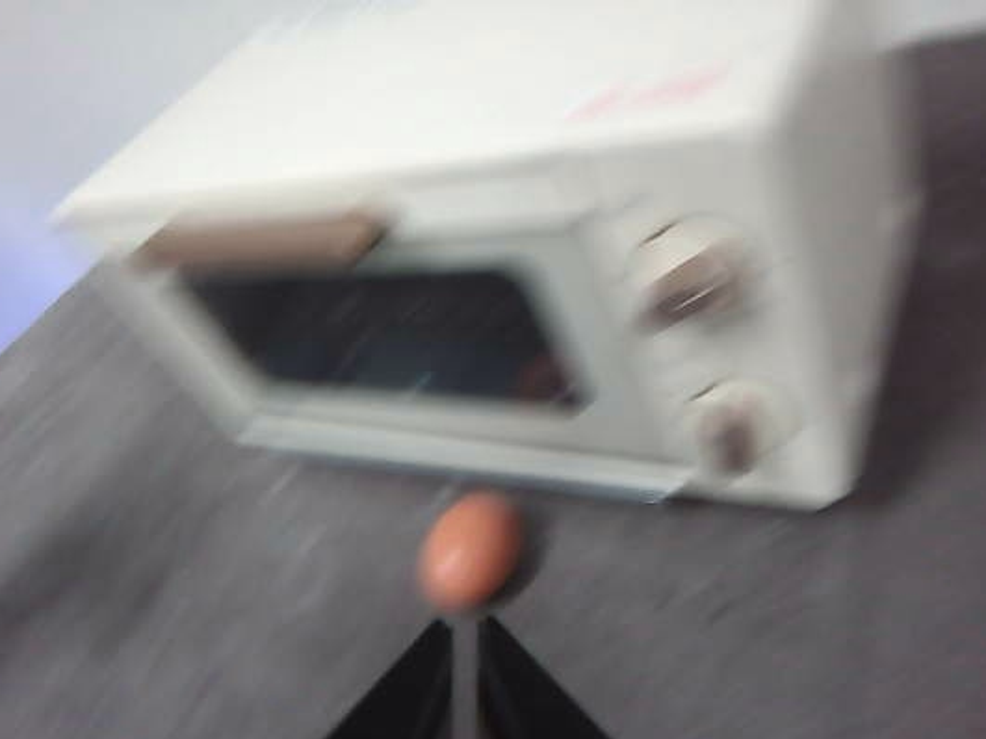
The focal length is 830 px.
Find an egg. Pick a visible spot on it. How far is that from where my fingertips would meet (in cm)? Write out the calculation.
Where the fingertips would meet: pixel (467, 643), depth: about 12.3 cm
Egg: pixel (472, 543), depth: about 39.7 cm
Forward = object depth - fingertip depth = 39.7 - 12.3 = 27.4 cm
Right of the fingertips: about 0.5 cm
Down from the fingertips: about 1.8 cm
Straight-line distance = sqrt(forward^2 + right^2 + down^2) = sqrt(27.4^2 + 0.5^2 + 1.8^2) = 27.5 cm
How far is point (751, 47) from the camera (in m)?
0.258
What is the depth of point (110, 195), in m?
0.405
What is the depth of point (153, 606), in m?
0.499
